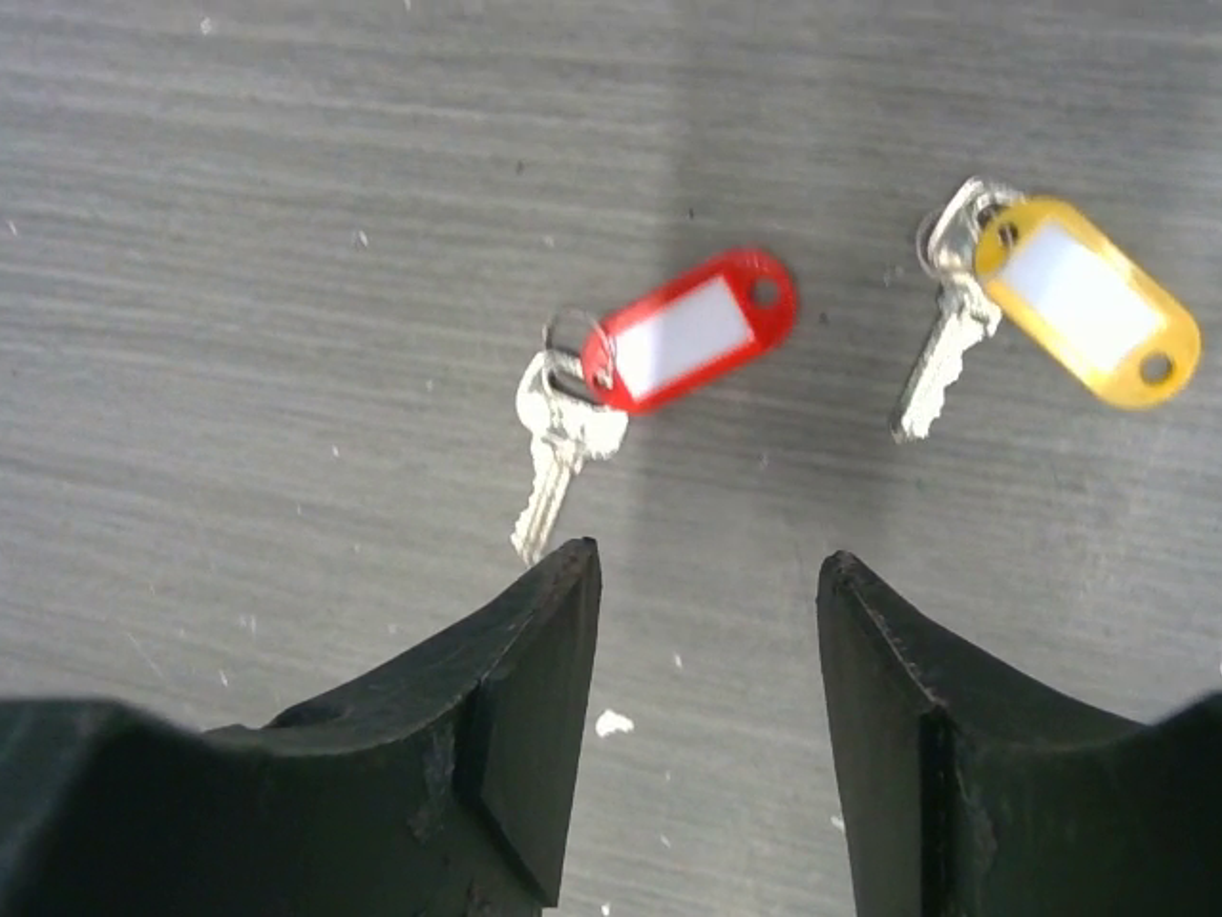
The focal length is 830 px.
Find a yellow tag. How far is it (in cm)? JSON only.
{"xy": [1066, 285], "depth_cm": 15.4}
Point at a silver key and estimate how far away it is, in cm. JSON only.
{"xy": [948, 234], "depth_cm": 15.9}
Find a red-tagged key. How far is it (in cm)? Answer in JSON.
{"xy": [716, 316], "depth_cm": 17.1}
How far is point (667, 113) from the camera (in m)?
0.16
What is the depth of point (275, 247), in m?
0.19
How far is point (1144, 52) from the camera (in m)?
0.14
